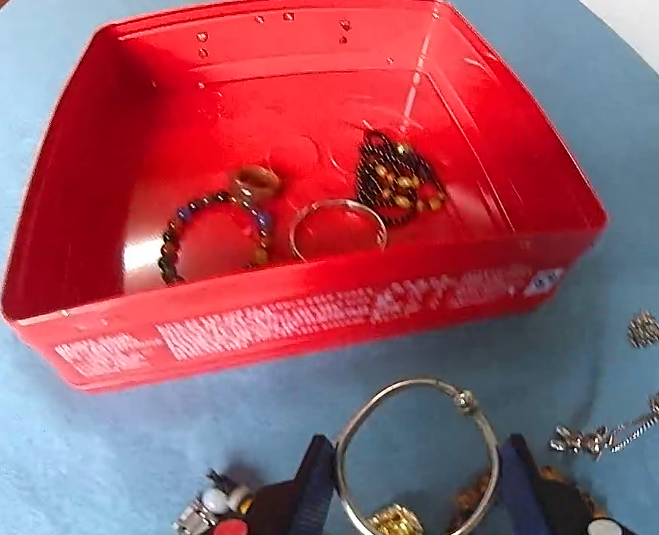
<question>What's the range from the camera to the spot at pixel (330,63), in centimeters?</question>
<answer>30.2</answer>
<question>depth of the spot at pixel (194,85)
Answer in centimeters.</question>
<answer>29.2</answer>
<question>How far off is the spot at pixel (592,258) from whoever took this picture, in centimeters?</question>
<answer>22.7</answer>
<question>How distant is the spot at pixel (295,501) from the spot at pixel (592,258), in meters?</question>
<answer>0.219</answer>
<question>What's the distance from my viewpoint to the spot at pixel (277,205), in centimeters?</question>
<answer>23.1</answer>
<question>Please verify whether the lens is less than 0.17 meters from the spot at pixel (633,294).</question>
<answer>no</answer>
